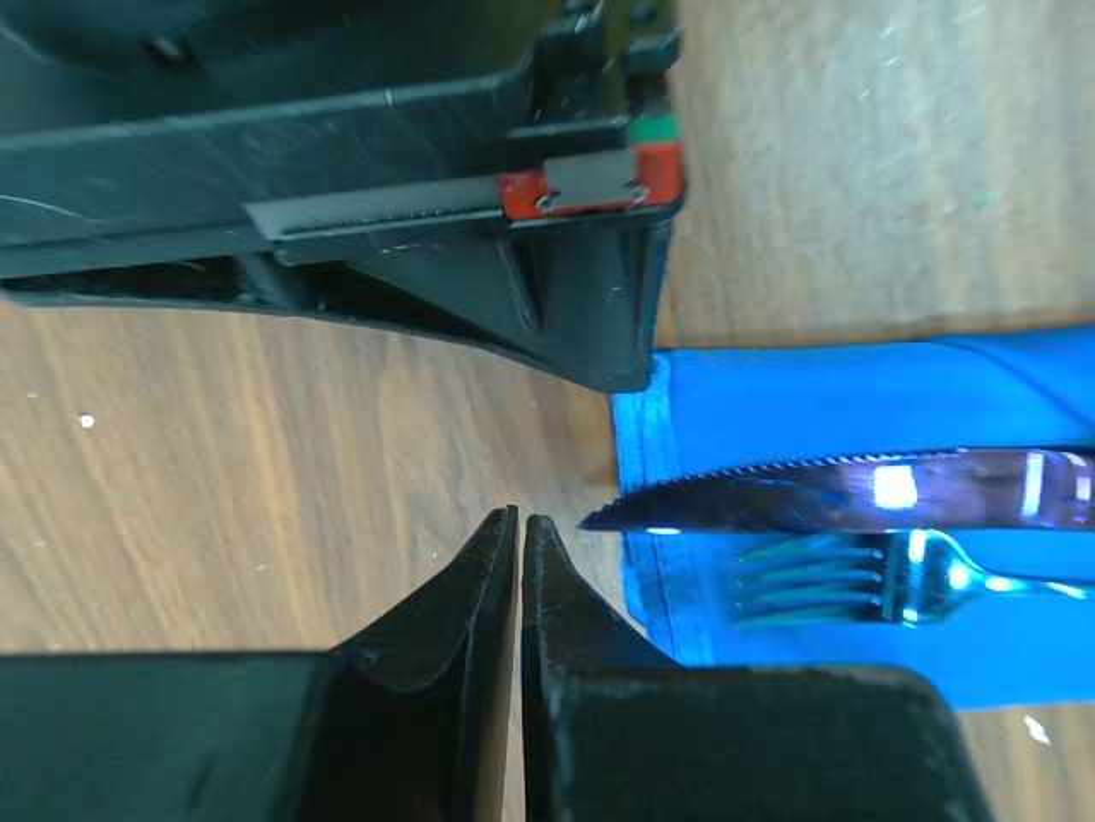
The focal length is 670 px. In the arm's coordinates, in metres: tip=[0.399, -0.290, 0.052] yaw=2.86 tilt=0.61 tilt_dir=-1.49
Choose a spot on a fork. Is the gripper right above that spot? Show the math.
Fork: pixel (902, 577)
Where the gripper would land: (555, 476)
Gap right in the image ~ 0.086 m
Gap up in the image ~ -0.015 m
Image right, in the arm's axes = (cos(yaw), sin(yaw)) = (cos(2.86), sin(2.86)) = (-0.961, 0.278)
Image up, in the arm's axes = (-sin(yaw), cos(yaw)) = (-0.278, -0.961)
Move = gap right * image right + gap up * image up = 0.086 * (-0.961, 0.278) + (-0.015) * (-0.278, -0.961) = (-0.078, 0.038) m
Target = tip + move = (0.399, -0.290) + (-0.078, 0.038) = (0.321, -0.252) m
Length of the move = sqrt((-0.078)**2 + 0.038**2) = 0.087 m
Lined up (within 0.02 m)? 0.087 >= 0.02, so no
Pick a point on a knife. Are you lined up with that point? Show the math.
Knife: pixel (960, 487)
Where the gripper would land: (555, 476)
Gap right in the image ~ 0.094 m
Gap up in the image ~ 0.010 m
Image right, in the arm's axes = (cos(yaw), sin(yaw)) = (cos(2.86), sin(2.86)) = (-0.961, 0.278)
Image up, in the arm's axes = (-sin(yaw), cos(yaw)) = (-0.278, -0.961)
Move = gap right * image right + gap up * image up = 0.094 * (-0.961, 0.278) + 0.010 * (-0.278, -0.961) = (-0.093, 0.017) m
Target = tip + move = (0.399, -0.290) + (-0.093, 0.017) = (0.306, -0.273) m
Length of the move = sqrt((-0.093)**2 + 0.017**2) = 0.095 m
Lined up (within 0.02 m)? 0.095 >= 0.02, so no
